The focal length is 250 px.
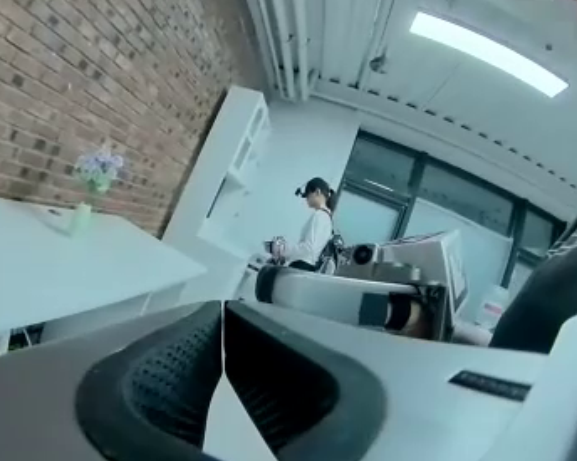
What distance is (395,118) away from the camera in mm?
3090

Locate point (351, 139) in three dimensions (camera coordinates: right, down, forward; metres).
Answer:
(0.838, -1.125, 3.162)

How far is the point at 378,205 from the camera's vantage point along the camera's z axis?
347.2cm

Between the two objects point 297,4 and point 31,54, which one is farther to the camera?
point 297,4

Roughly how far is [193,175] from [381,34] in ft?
7.297

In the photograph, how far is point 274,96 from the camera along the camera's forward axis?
124.83 inches

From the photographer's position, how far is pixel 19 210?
0.579 m

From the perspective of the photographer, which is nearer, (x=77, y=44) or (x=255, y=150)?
(x=77, y=44)

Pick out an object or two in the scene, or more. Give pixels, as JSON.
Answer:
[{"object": "ceiling strip light", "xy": [490, 56]}]

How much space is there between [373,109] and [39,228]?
11.625ft

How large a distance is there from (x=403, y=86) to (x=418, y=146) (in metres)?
0.980

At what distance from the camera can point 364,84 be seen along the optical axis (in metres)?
2.965

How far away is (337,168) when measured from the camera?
3133 mm

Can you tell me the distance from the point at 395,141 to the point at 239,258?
2918 mm

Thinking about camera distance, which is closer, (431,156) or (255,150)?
(255,150)

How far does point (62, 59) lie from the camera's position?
1.801 feet

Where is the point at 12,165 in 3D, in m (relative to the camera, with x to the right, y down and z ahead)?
(-0.980, -0.194, 0.551)

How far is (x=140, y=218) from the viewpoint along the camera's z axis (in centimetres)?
153.5
